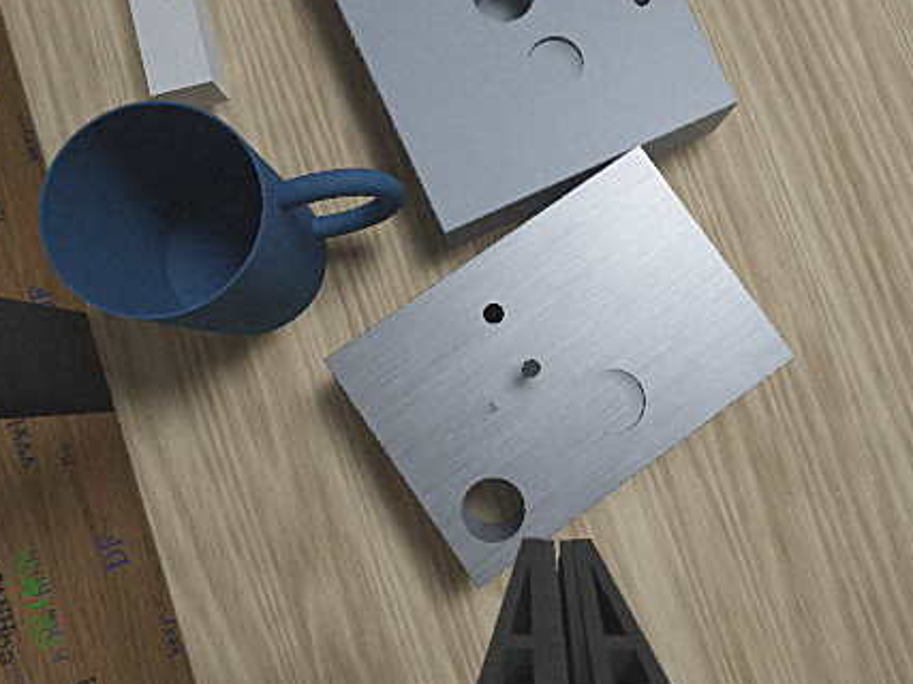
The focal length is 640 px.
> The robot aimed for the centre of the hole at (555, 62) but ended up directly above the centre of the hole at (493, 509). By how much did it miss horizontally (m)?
0.19
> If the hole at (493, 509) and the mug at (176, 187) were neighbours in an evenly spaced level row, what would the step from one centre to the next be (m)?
0.15
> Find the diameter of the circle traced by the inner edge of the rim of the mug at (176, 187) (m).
0.07
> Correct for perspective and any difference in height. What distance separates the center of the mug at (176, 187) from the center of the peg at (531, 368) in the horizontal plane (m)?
0.14
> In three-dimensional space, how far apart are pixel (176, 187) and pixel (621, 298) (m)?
0.19
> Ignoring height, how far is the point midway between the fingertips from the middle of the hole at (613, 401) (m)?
0.05
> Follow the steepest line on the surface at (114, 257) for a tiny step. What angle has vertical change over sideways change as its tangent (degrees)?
89
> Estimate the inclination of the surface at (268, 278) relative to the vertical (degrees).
1
